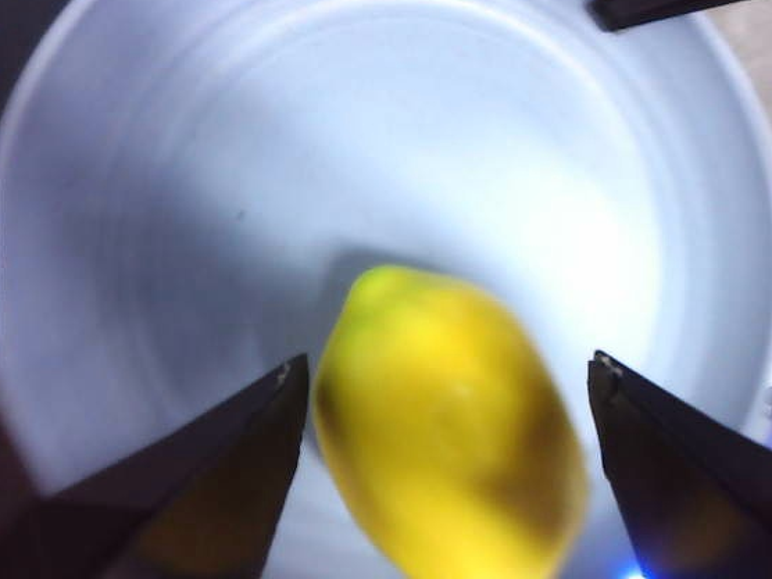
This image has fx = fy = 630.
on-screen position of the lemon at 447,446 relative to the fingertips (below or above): below
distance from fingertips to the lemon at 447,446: 15 millimeters
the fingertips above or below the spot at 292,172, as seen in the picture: below
